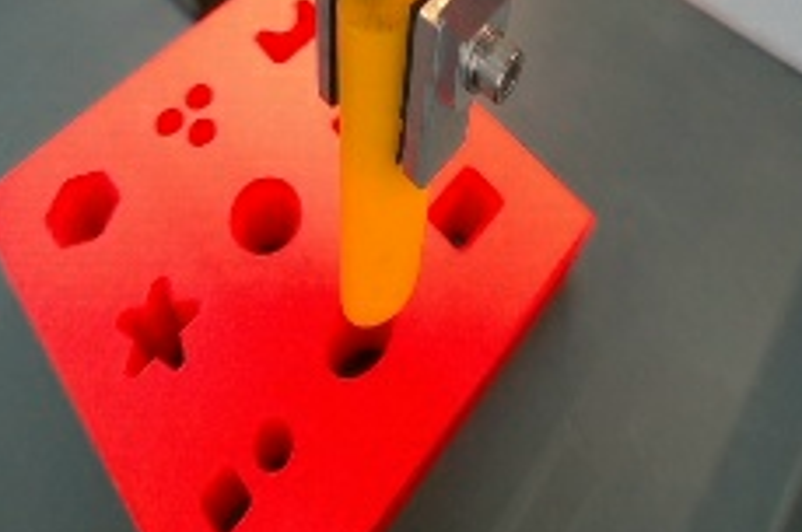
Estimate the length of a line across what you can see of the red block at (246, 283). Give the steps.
True size ≈ 23.0 cm
Edges: (80, 117), (427, 464)
Apparent size = sqrt((427 - 80)^2 + (464 - 117)^2) = 491 px
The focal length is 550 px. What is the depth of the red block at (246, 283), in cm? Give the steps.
Distance = focal length * true size / apparent size = 550 * 23.0 / 491 = 25.8 cm
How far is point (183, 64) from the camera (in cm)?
32.0
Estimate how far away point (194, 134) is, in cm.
30.4
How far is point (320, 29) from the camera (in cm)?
13.8
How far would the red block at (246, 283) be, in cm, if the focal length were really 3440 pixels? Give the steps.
Distance = focal length * true size / apparent size = 3440 * 23.0 / 491 = 161.1 cm
